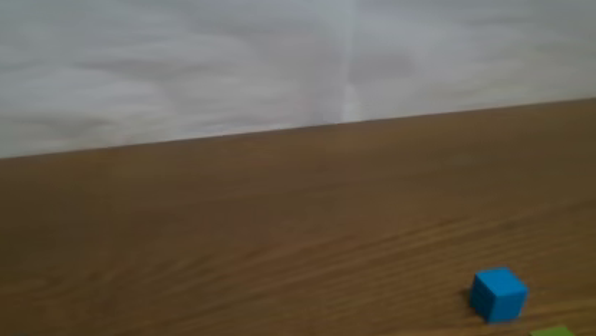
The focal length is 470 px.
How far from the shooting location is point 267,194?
50.3cm

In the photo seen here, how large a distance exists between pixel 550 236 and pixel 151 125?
477 millimetres

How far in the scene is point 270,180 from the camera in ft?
1.75

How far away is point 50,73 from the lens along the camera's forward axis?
0.55 meters

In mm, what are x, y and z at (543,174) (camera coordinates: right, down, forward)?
(279, 9, 557)

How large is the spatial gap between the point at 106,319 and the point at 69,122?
0.34 m

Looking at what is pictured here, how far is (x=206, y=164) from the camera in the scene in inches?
22.36

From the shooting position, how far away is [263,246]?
0.42 meters

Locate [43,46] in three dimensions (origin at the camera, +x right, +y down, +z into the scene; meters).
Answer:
(-0.301, -0.144, 0.536)

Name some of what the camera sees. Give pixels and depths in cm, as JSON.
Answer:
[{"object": "pale wall", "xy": [239, 26], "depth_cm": 59.1}, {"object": "blue cube", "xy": [499, 293], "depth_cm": 33.3}]

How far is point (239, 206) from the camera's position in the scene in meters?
0.48

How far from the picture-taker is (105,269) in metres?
0.38

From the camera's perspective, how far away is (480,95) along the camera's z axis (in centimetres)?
74.2

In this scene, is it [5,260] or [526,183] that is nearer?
[5,260]

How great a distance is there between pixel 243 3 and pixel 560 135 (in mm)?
456

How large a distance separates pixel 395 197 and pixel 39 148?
0.45 metres

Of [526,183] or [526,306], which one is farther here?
[526,183]

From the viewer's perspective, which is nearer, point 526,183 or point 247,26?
point 526,183
